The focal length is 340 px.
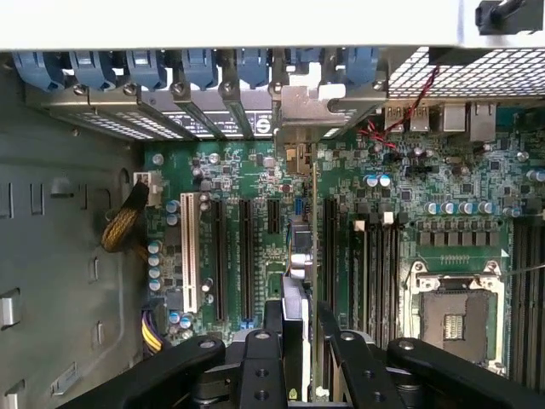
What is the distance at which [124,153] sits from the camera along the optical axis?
23.1 centimetres

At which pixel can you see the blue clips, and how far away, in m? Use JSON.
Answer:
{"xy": [144, 68], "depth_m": 0.123}

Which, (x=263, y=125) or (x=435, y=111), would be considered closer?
(x=263, y=125)

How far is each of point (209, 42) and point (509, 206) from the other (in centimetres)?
25.2

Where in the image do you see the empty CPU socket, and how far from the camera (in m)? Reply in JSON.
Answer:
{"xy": [450, 319], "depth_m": 0.252}

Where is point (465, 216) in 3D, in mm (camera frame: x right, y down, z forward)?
(144, 6, 248)

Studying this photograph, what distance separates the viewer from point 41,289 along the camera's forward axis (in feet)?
0.486

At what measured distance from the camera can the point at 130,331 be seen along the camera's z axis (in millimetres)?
235

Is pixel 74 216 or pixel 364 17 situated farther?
pixel 74 216

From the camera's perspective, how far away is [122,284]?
0.224m

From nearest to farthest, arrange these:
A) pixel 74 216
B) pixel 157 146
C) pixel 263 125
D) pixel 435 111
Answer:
pixel 74 216
pixel 263 125
pixel 435 111
pixel 157 146

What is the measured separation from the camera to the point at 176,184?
0.248 metres

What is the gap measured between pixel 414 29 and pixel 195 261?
19.5 centimetres

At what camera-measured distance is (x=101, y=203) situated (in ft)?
0.661

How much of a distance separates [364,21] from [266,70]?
0.043 meters

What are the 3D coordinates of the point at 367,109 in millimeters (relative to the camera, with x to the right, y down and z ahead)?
(43, -45, 151)

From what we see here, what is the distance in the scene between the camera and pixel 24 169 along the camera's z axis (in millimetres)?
138

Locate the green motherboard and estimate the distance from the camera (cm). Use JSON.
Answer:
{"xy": [409, 187], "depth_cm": 24.7}

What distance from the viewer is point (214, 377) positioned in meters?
0.094
